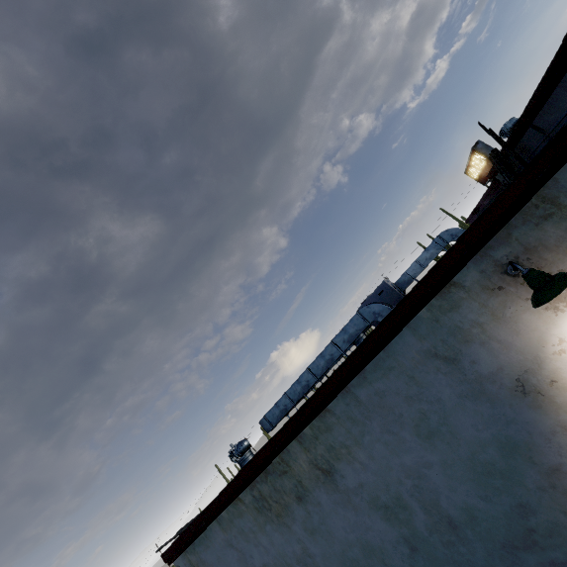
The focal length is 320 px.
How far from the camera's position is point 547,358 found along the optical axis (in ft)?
11.9

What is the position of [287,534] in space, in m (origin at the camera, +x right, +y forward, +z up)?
(0.06, 5.20, -4.07)

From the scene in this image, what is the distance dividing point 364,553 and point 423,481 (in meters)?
1.51

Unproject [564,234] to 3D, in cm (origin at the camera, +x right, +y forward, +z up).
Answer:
(301, 348, 53)

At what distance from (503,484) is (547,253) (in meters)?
2.74

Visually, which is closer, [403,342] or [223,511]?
[403,342]

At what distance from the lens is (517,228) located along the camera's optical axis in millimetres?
3652

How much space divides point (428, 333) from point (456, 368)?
20.1 inches

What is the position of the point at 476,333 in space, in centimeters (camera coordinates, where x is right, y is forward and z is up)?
(232, 389, -61)

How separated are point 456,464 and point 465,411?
2.32ft

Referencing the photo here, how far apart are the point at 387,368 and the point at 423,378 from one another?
44 centimetres

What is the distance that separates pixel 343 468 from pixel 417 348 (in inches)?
83.4

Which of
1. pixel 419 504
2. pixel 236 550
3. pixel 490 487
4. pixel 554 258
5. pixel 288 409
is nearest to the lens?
pixel 554 258

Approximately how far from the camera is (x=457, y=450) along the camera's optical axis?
13.3 feet

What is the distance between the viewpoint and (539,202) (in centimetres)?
355

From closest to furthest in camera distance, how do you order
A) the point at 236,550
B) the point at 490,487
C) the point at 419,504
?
1. the point at 490,487
2. the point at 419,504
3. the point at 236,550

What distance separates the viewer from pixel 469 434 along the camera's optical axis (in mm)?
3991

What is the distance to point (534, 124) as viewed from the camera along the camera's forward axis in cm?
693

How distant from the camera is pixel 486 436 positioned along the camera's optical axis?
3.92m

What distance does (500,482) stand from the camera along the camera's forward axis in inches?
153

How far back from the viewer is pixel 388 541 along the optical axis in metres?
4.50

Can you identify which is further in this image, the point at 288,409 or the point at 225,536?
the point at 288,409

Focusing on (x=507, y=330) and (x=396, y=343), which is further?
(x=396, y=343)
